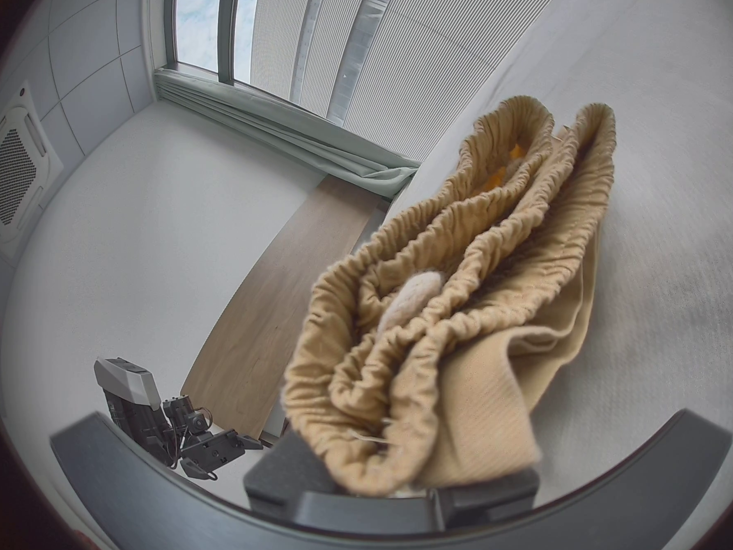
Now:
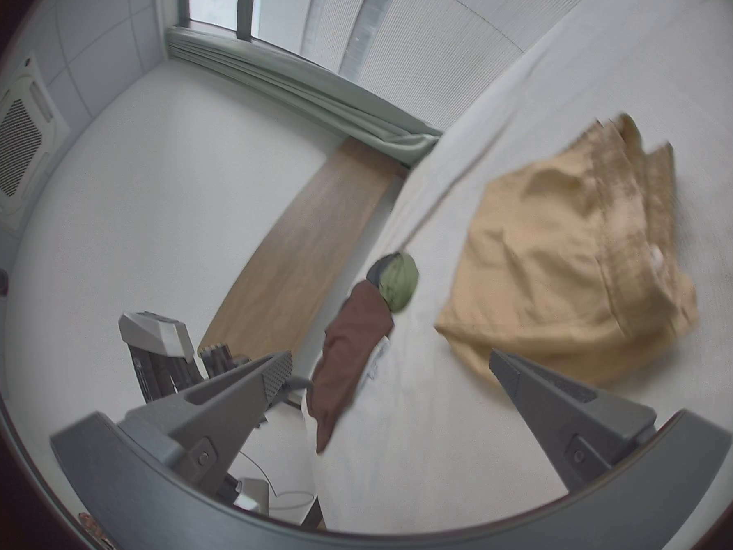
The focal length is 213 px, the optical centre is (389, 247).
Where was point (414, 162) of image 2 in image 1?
[394, 195]
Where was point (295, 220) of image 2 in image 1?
[274, 262]
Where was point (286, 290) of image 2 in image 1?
[265, 334]
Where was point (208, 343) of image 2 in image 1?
[187, 388]
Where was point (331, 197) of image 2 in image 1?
[311, 237]
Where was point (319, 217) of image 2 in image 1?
[298, 257]
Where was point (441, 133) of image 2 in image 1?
[418, 165]
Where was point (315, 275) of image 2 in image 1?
[294, 318]
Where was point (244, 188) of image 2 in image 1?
[225, 230]
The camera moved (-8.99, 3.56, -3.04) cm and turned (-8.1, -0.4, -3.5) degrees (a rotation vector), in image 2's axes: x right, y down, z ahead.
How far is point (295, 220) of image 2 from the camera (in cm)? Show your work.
Same point in image 1: (274, 262)
Lens distortion: too large to triangulate
Estimated depth ≈ 100.5 cm
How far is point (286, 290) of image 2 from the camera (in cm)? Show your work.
Same point in image 1: (265, 334)
Lens distortion: too large to triangulate
Estimated depth ≈ 88.6 cm
